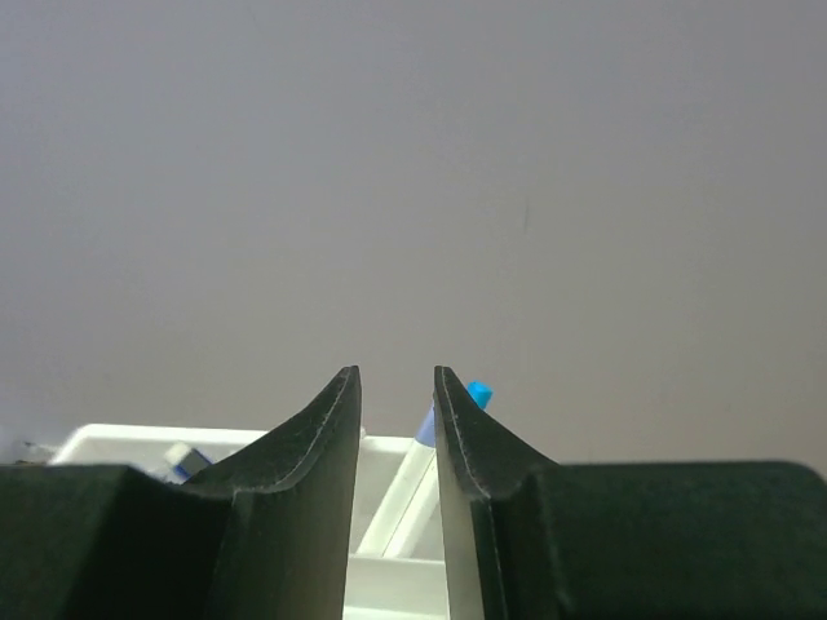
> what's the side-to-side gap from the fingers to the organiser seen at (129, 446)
0.157 meters left to line up with the organiser seen at (129, 446).
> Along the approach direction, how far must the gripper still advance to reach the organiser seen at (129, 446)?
Close to 0.047 meters.
